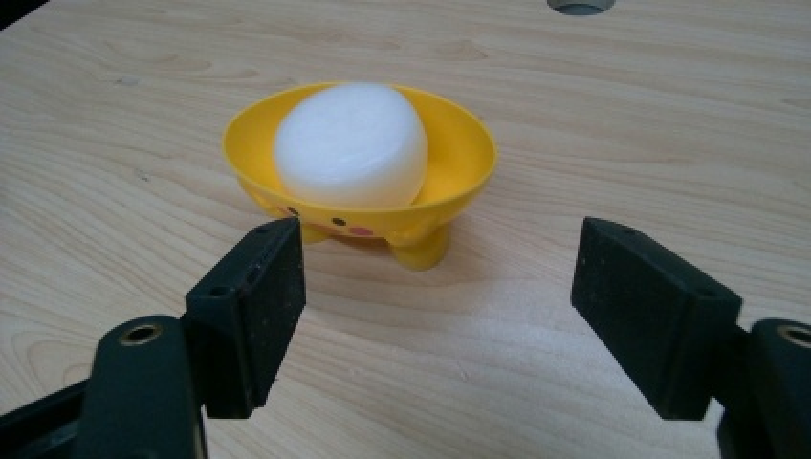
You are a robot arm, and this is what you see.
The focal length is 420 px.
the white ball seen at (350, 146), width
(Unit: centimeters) about 6.4 cm
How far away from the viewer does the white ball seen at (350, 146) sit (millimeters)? about 166 mm
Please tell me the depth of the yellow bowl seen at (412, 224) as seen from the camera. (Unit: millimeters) about 161 mm
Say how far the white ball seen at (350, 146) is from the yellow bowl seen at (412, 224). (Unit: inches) about 1.6 in
